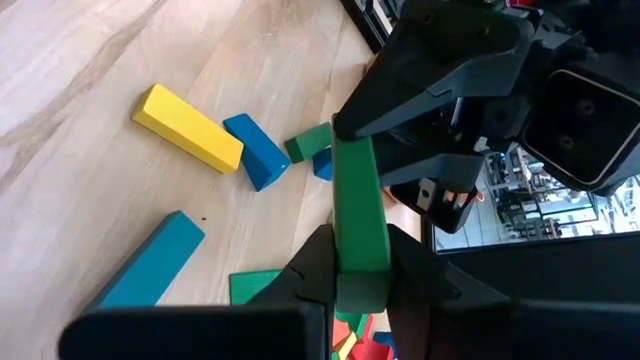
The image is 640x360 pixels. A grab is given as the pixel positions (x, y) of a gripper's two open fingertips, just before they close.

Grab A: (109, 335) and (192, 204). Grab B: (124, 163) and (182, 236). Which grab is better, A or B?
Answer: A

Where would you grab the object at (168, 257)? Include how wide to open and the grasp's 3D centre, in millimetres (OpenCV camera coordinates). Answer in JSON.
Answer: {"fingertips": [[122, 235], [182, 285]], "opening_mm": 47, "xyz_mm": [-98, 47, 188]}

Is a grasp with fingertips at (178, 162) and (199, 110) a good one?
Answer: Yes

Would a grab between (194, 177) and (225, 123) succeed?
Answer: Yes

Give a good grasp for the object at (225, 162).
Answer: [[183, 170], [209, 113]]

